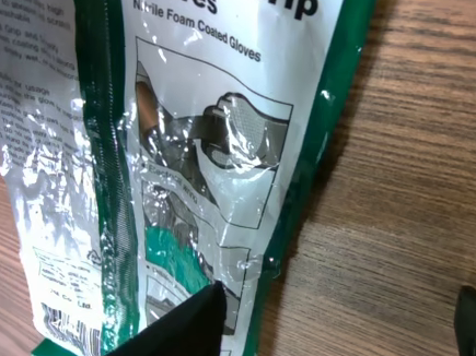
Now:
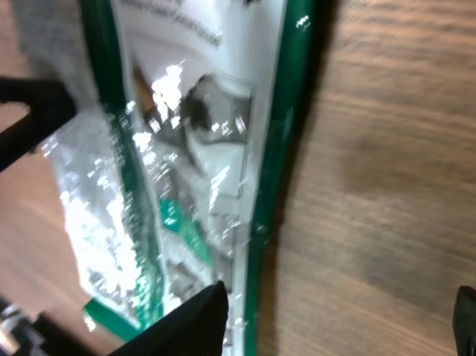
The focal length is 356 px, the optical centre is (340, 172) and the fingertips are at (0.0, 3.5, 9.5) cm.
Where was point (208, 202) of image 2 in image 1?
[218, 233]
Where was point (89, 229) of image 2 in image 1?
[48, 262]
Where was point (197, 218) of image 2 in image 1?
[196, 251]
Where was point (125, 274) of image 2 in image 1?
[90, 312]
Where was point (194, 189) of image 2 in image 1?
[197, 218]
